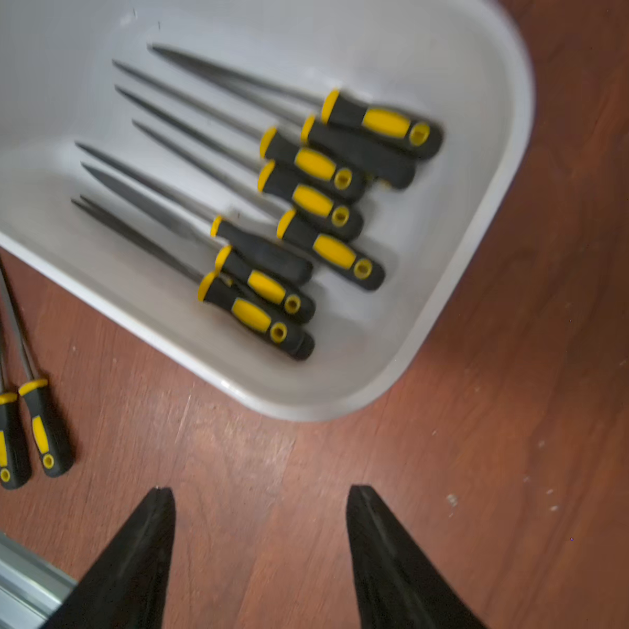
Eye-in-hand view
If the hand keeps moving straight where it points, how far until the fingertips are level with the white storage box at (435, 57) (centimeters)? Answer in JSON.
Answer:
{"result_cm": 11.2}
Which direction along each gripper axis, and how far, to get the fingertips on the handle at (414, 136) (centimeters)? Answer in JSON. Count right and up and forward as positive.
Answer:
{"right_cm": 7.0, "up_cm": 8.2, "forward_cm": 12.7}
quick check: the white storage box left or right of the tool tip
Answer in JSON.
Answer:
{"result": "right"}
